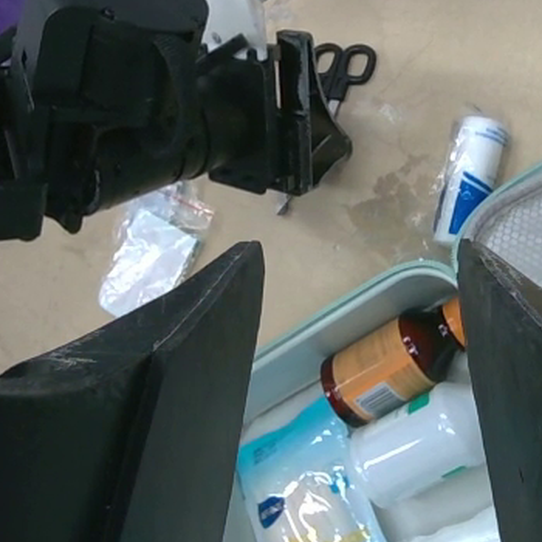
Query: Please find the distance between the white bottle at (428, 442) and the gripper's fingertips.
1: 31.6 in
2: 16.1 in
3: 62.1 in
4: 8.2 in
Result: 4
